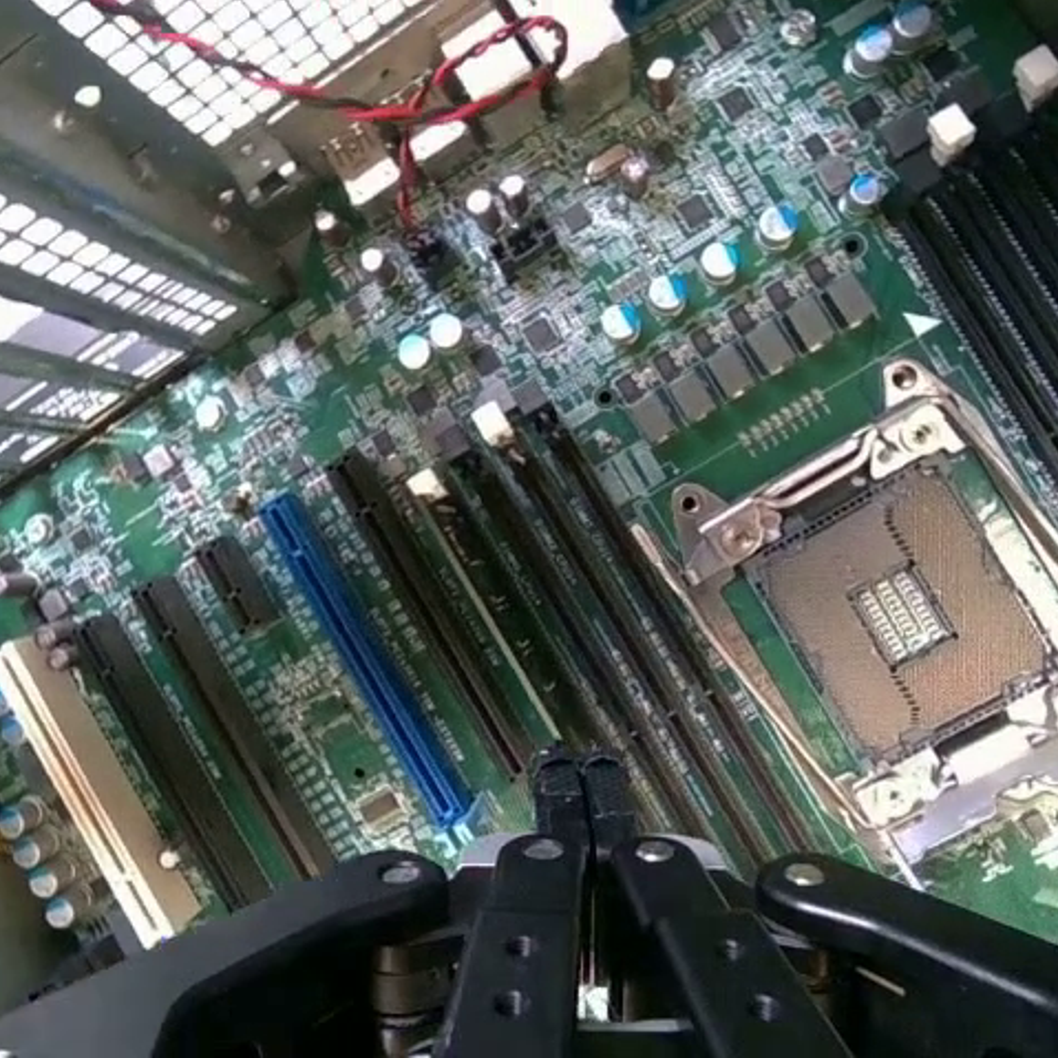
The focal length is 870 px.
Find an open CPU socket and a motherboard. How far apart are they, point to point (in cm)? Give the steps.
Open CPU socket: at (913, 606), depth ≈ 20.1 cm
Motherboard: at (537, 354), depth ≈ 21.2 cm
Difference in the image plane ≈ 10.6 cm
Depth difference = 21.2 − 20.1 = 1.1 cm
Straight-line distance = √(difference in the image plane² + depth difference²) = √(10.6² + 1.1²) = 10.7 cm
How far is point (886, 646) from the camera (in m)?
0.202
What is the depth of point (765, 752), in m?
0.207
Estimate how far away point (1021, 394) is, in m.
0.191
